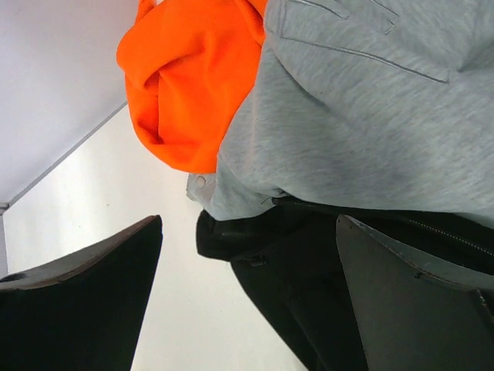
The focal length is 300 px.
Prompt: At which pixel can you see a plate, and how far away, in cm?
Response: I can't find the plate in this picture.

Prompt: Give the pixel coordinates of an orange garment.
Response: [192, 85]

Prompt: Is a black garment in the frame? Reply YES or NO.
Response: YES.

Prompt: Find the grey garment. Give the pixel, then the depth in cm.
Response: [347, 116], 18.0 cm

